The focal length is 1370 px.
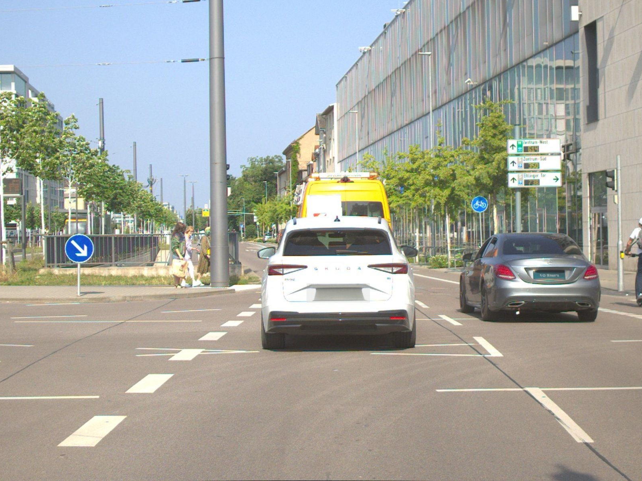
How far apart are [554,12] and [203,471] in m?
52.8

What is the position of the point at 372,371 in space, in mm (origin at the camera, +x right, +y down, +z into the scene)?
(520, 1323, 13946)

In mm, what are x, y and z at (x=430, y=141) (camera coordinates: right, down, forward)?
(5741, -5174, 72281)

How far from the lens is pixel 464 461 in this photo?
887 centimetres

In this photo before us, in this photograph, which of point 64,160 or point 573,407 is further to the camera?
point 64,160

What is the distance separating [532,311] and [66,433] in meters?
12.5

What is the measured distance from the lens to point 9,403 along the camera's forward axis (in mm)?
11501

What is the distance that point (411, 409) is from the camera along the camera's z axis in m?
11.0

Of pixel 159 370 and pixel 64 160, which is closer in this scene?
pixel 159 370

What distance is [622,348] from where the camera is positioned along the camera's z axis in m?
16.3

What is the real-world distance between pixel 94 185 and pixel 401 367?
5741 cm

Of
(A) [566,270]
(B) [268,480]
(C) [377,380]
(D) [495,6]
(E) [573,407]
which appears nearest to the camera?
(B) [268,480]

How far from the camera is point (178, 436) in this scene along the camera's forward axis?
979 centimetres

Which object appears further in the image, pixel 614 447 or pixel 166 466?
pixel 614 447

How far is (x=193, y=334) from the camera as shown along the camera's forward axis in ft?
62.6

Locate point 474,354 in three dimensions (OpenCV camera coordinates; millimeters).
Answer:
(1726, 1280, 15476)

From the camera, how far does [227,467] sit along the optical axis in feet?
28.1

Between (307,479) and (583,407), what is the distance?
3730mm

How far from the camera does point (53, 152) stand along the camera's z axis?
5063cm

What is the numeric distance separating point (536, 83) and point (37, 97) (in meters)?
28.7

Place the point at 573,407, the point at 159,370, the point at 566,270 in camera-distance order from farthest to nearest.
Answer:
the point at 566,270, the point at 159,370, the point at 573,407

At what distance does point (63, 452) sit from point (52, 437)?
0.72 m

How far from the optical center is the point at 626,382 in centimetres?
1301
